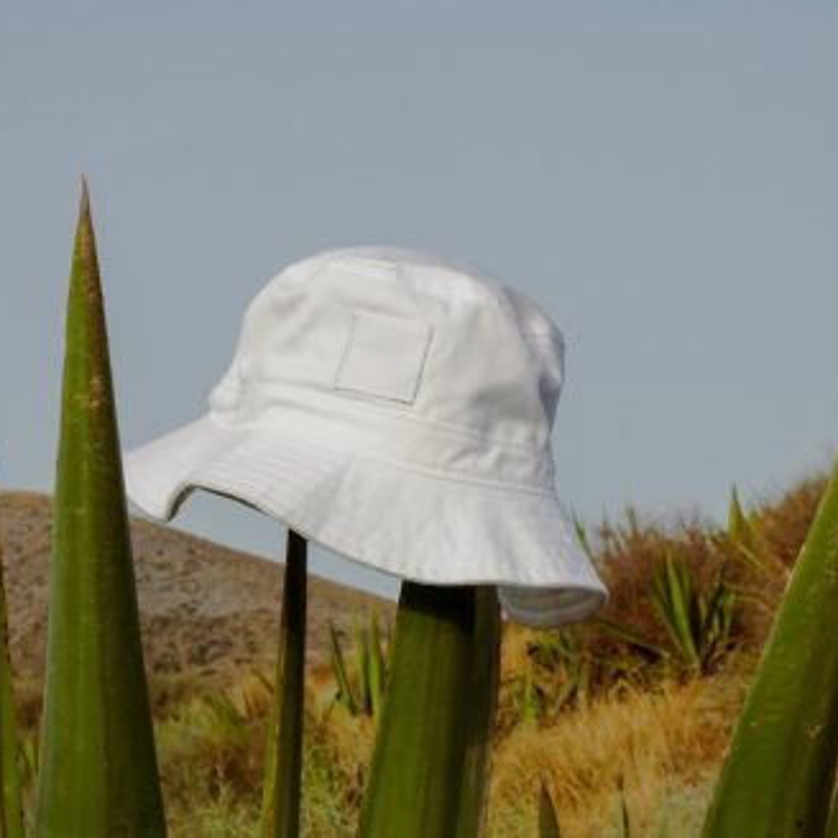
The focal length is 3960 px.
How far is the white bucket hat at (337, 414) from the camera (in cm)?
211.0
